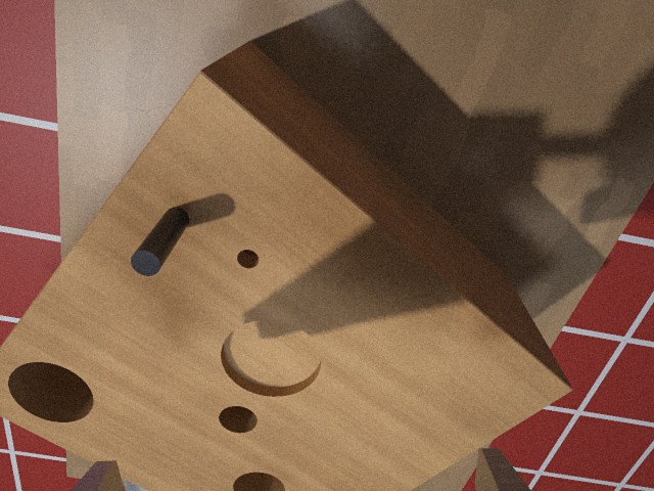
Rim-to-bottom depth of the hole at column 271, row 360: 5 mm
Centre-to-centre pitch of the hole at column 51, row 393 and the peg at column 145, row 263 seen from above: 97 mm
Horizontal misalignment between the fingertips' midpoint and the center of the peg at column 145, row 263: 64 mm
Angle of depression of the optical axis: 61 deg
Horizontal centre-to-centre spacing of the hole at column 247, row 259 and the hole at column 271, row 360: 43 mm
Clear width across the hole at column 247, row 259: 7 mm
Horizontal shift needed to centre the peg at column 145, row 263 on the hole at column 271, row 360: 63 mm
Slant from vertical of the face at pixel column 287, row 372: 90 deg
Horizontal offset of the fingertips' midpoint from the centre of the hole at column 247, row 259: 40 mm
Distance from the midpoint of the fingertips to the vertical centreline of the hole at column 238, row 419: 49 mm
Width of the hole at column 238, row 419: 15 mm
